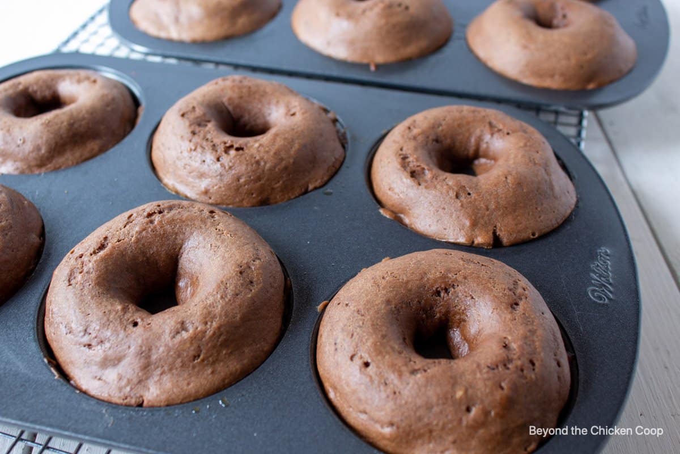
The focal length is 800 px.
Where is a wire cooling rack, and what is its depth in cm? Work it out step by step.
Pixel: (110, 46)
Edges: (69, 38), (583, 128)
Size in pixels = √((583 - 69)² + (128 - 38)²) = 522 px
Actual size ≈ 27.1 cm
Distance = focal length · actual size / size in pixels = 800 · 27.1 / 522 = 41.5 cm
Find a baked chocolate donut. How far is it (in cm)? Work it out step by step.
Pixel: (179, 331)
Edges: (47, 337), (281, 272)
Size in pixels = √((281 - 47)² + (337 - 272)²) = 243 px
Actual size ≈ 7.7 cm
Distance = focal length · actual size / size in pixels = 800 · 7.7 / 243 = 25.3 cm
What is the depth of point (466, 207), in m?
0.280
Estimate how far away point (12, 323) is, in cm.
25.9
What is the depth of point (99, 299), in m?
0.250
